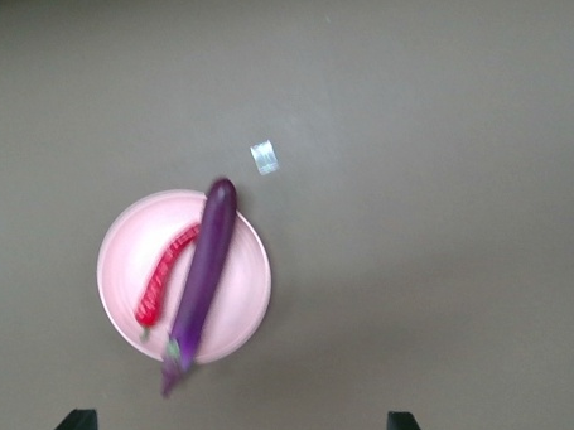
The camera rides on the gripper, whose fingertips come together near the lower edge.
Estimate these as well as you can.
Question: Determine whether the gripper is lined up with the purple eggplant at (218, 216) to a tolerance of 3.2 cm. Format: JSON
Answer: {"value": false}

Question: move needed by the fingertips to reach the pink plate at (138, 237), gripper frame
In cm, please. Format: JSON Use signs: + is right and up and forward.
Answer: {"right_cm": -15, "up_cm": 3, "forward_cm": 41}

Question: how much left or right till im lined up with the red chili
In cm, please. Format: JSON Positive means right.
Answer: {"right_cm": -13}

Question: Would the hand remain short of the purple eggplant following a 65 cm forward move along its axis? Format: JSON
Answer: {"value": false}

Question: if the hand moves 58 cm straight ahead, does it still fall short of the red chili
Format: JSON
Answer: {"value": false}

